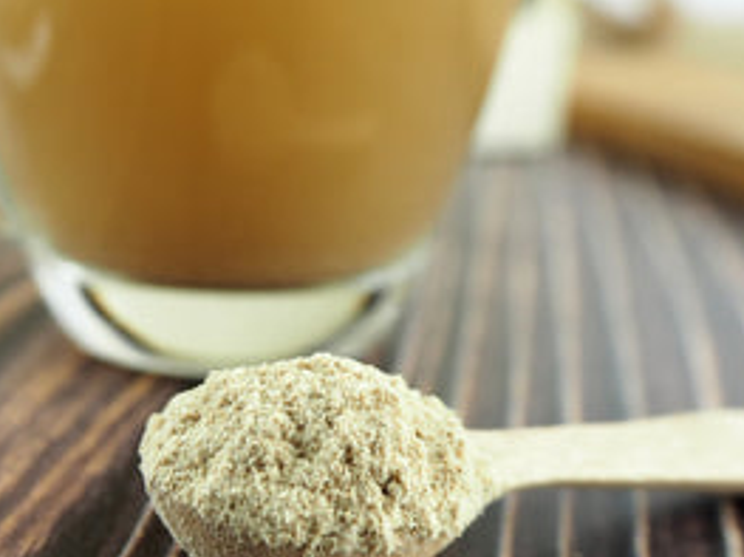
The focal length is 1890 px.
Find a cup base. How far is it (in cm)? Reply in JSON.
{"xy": [216, 315], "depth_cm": 24.9}
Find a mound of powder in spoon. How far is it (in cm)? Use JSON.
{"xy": [315, 459], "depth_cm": 19.3}
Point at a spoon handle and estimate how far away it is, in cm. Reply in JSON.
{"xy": [669, 453], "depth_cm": 22.2}
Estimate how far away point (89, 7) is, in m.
0.23
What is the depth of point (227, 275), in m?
0.25
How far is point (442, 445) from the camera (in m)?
0.20
